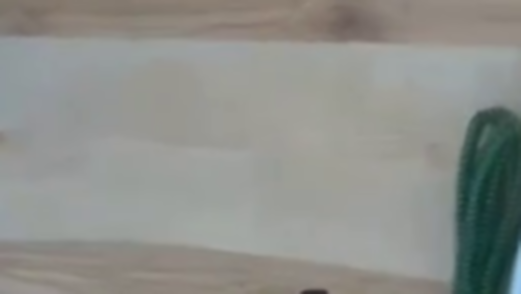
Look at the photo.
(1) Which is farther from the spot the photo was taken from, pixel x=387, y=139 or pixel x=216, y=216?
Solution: pixel x=216, y=216
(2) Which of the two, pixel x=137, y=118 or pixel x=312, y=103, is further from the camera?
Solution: pixel x=137, y=118
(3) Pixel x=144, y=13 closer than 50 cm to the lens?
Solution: yes
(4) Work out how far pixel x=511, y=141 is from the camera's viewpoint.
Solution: 20.7 cm
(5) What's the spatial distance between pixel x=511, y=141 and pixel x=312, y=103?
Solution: 8.0 cm
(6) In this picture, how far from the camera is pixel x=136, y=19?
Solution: 29.1 cm
